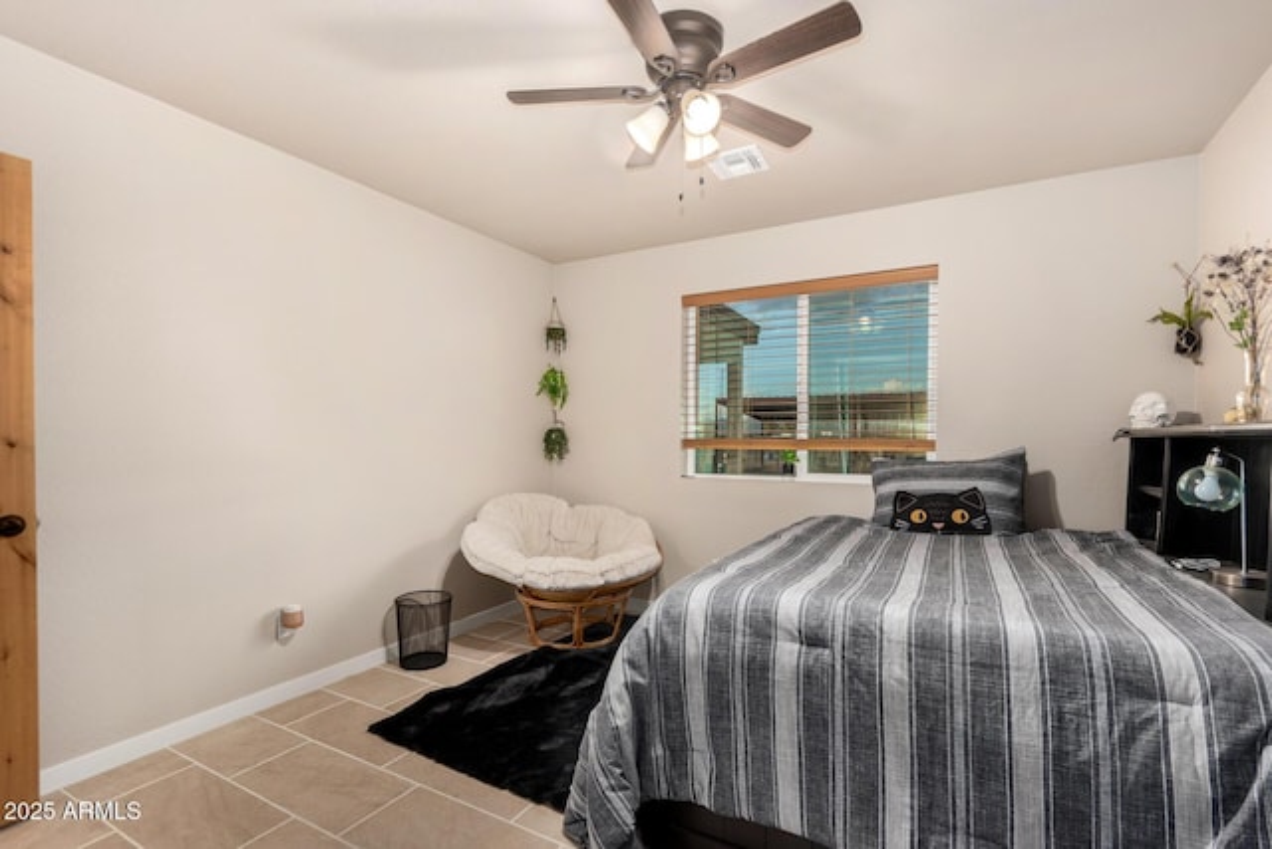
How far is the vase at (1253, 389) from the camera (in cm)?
211.7
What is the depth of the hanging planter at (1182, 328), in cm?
275.4
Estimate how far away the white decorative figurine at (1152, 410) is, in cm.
259.9
